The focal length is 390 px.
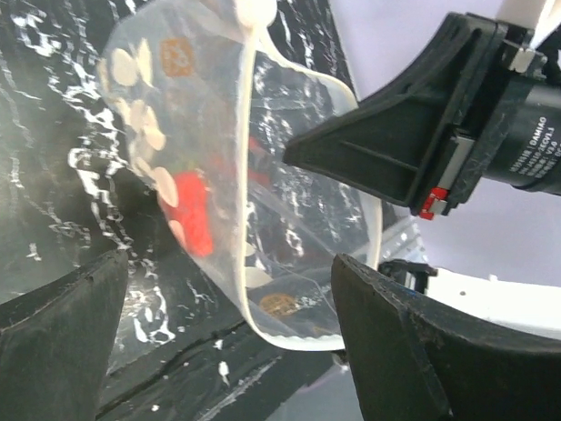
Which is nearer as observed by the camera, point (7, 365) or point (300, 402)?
point (7, 365)

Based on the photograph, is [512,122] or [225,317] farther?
[225,317]

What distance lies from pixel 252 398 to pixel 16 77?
1.401 feet

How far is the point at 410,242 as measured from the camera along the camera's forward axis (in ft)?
2.541

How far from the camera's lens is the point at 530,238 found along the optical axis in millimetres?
688

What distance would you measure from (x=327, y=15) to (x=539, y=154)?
591mm

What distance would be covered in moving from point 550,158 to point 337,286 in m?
0.142

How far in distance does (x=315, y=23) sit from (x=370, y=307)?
0.665 metres

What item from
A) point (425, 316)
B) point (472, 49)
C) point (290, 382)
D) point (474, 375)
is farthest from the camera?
point (290, 382)

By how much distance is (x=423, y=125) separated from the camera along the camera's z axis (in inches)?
8.66

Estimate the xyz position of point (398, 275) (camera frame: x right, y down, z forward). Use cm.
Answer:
(14.4, 8.0, 50.5)

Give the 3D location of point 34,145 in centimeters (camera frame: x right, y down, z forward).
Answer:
(-22.3, -6.0, 33.2)

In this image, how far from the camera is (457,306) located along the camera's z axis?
1.527ft

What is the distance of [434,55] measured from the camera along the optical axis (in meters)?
0.211

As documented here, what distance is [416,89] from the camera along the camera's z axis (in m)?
0.209

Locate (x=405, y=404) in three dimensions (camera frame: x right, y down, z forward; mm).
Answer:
(27, 42, 88)

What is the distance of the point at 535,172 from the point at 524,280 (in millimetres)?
588

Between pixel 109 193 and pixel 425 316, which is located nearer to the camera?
pixel 425 316

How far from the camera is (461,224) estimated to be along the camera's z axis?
753 millimetres

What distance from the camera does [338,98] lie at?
234 millimetres

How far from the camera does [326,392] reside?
0.566 m

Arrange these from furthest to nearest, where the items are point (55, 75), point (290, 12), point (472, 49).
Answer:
point (290, 12), point (55, 75), point (472, 49)

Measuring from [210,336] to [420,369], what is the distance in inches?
15.45
